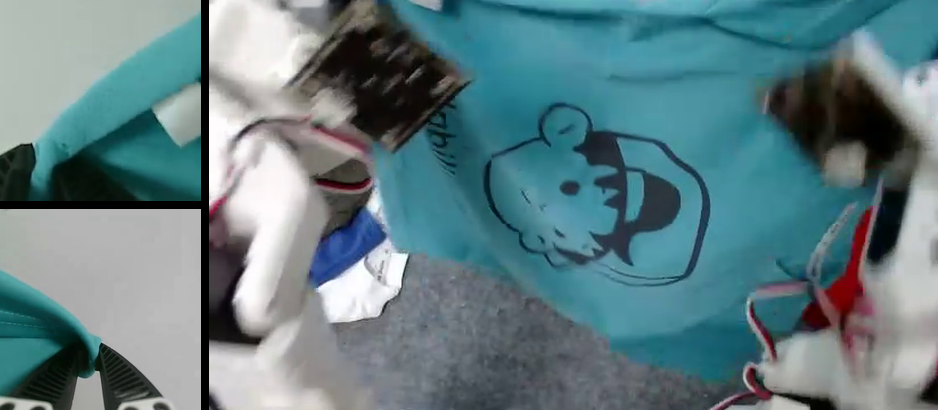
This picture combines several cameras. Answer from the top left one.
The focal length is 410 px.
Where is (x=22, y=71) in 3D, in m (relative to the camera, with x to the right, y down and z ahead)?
(-0.082, -0.030, 0.432)

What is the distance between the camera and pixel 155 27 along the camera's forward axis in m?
0.413

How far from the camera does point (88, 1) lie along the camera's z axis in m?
0.399

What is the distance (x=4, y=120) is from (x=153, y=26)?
0.192 metres

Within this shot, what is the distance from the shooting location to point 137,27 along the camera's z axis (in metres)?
0.413

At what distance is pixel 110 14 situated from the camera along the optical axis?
1.332ft

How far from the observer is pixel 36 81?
1.438 feet

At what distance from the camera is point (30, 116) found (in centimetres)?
45.5

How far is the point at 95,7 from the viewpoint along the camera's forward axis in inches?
15.84

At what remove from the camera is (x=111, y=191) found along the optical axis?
11.1cm

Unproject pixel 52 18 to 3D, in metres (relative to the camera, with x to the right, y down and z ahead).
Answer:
(-0.047, -0.081, 0.406)

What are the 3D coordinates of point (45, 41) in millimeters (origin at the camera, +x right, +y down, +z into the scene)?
(-56, -60, 417)

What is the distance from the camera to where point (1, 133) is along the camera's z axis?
0.465 meters
